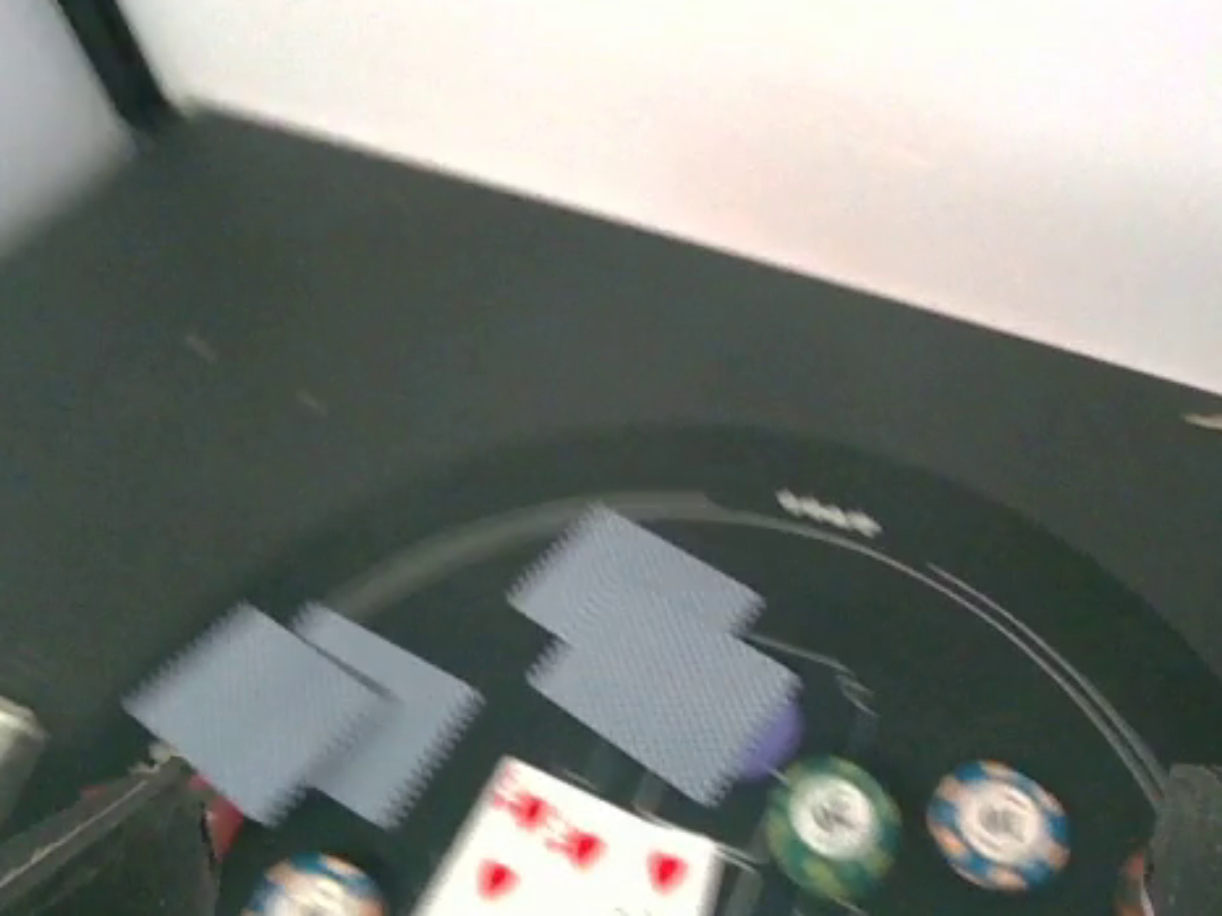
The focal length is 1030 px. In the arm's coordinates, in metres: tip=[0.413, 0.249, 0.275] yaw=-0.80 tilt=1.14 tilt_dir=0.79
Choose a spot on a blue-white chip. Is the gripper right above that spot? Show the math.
Blue-white chip: at (998, 823)
Where the gripper would land: below the image
Error right in the image ≈ 0.097 m
Error up in the image ≈ 0.091 m
Image right, in the arm's axes = (cos(yaw), sin(yaw)) = (cos(-0.80), sin(-0.80)) = (0.697, -0.717)
Image up, in the arm's axes = (-sin(yaw), cos(yaw)) = (0.717, 0.697)
Move = error right * image right + error up * image up = 0.097 * (0.697, -0.717) + 0.091 * (0.717, 0.697) = (0.133, -0.006) m
Goal = tip + move = (0.413, 0.249) + (0.133, -0.006) = (0.546, 0.243) m
Length of the move = sqrt(0.133^2 + (-0.006)^2) = 0.133 m
Lined up (within 0.02 m)? 0.133 >= 0.02, so no
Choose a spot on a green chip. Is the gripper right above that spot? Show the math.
Green chip: at (830, 823)
Where the gripper would land: below the image
Error right in the image ≈ 0.040 m
Error up in the image ≈ 0.090 m
Image right, in the arm's axes = (cos(yaw), sin(yaw)) = (cos(-0.80), sin(-0.80)) = (0.697, -0.717)
Image up, in the arm's axes = (-sin(yaw), cos(yaw)) = (0.717, 0.697)
Move = error right * image right + error up * image up = 0.040 * (0.697, -0.717) + 0.090 * (0.717, 0.697) = (0.092, 0.034) m
Goal = tip + move = (0.413, 0.249) + (0.092, 0.034) = (0.505, 0.283) m
Length of the move = sqrt(0.092^2 + 0.034^2) = 0.098 m
Lined up (within 0.02 m)? 0.098 >= 0.02, so no
